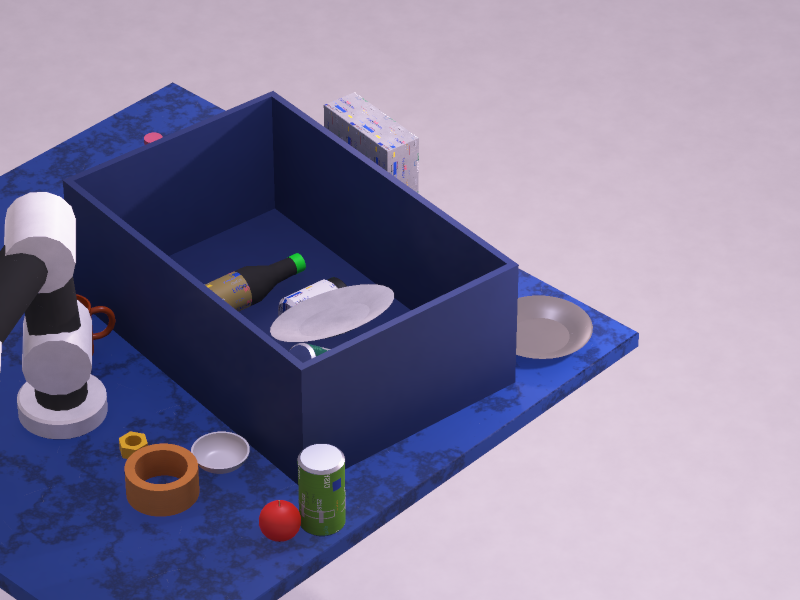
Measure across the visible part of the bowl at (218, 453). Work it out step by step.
Actual size ≈ 8.3 cm
Edge pixels: (191, 453), (248, 453)
Size in the image = 248 - 191 = 57 px
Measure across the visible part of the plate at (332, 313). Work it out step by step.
Actual size ≈ 19.3 cm
Edge pixels: (271, 334), (393, 293)
Size in the image = √((393 - 271)² + (334 - 293)²) = 129 px
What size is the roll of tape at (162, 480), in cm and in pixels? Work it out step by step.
Actual size ≈ 10.4 cm
Edge pixels: (125, 480), (198, 480)
Size in the image = 198 - 125 = 73 px
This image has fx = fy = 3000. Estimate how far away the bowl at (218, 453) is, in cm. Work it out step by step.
Distance = focal length × actual size / size in the image = 3000 × 8.3 / 57 = 436.8 cm
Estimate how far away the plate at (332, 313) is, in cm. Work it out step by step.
Distance = focal length × actual size / size in the image = 3000 × 19.3 / 129 = 448.8 cm
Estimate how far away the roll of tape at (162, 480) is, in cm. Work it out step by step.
Distance = focal length × actual size / size in the image = 3000 × 10.4 / 73 = 427.4 cm
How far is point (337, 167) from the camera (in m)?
4.668
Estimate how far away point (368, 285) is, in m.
4.536
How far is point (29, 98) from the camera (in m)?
6.700
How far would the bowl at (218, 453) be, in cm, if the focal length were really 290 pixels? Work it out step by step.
Distance = focal length × actual size / size in the image = 290 × 8.3 / 57 = 42.2 cm
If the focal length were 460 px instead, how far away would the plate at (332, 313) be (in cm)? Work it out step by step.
Distance = focal length × actual size / size in the image = 460 × 19.3 / 129 = 68.8 cm
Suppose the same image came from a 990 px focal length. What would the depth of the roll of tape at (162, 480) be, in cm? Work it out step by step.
Distance = focal length × actual size / size in the image = 990 × 10.4 / 73 = 141.0 cm
